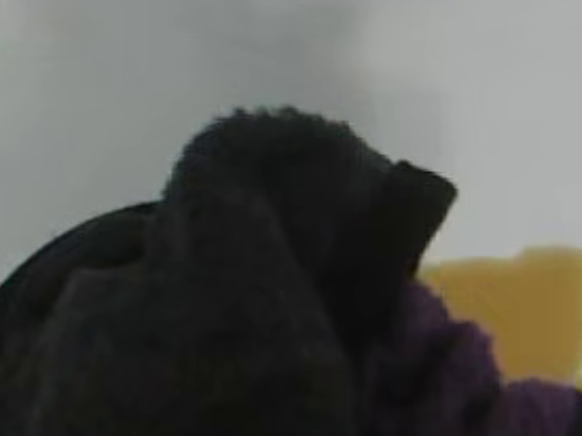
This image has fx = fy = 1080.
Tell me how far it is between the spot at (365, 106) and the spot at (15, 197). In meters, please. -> Roughly 0.095 m
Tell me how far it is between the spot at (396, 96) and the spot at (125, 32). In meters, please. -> Roughly 0.073 m
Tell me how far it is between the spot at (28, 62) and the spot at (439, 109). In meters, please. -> Roughly 0.109 m
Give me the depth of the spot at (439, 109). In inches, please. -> Roughly 10.8 in
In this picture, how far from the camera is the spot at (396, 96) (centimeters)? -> Roughly 27.7 cm
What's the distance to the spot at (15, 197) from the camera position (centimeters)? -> Roughly 29.1 cm
